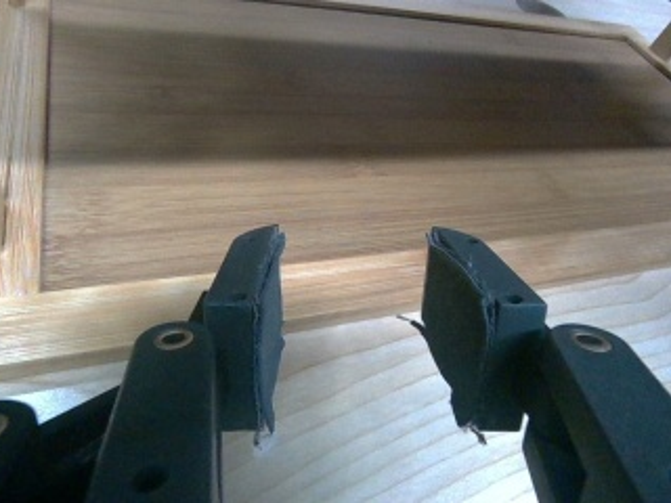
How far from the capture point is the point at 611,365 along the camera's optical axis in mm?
66

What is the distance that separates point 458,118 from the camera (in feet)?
0.800

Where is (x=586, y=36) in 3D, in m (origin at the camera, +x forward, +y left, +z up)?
(0.369, -0.198, 0.171)

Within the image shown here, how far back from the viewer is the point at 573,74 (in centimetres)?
32.0

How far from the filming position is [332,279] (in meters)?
0.149

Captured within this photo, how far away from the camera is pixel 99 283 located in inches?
5.16

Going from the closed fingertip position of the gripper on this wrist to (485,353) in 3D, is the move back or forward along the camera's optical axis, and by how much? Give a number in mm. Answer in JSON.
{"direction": "back", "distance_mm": 34}

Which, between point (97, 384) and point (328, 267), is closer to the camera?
point (97, 384)

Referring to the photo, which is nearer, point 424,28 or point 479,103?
point 479,103

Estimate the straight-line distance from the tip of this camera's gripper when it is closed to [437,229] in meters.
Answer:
0.024

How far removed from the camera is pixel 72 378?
117 mm

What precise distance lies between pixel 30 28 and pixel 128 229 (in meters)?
0.115

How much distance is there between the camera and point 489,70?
0.949 ft

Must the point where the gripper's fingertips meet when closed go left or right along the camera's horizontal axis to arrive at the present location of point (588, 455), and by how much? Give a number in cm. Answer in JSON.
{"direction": "right", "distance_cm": 2.6}

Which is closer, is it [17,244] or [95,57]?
[17,244]

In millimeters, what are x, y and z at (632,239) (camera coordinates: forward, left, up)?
(209, -132, 5)

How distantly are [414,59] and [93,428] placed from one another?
0.262m

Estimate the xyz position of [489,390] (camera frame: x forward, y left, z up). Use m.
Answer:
(0.081, -0.027, -0.024)

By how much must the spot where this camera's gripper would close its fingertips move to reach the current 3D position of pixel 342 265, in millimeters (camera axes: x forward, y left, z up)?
(41, 2, 2)

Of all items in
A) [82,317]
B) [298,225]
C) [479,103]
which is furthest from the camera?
[479,103]

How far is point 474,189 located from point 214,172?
116 mm

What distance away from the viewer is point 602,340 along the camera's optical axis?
72 millimetres

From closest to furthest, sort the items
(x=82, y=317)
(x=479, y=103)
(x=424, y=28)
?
1. (x=82, y=317)
2. (x=479, y=103)
3. (x=424, y=28)

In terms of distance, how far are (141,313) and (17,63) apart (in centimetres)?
12.4

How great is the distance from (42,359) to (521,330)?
0.362 feet

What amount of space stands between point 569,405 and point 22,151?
170 millimetres

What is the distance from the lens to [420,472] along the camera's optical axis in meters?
0.130
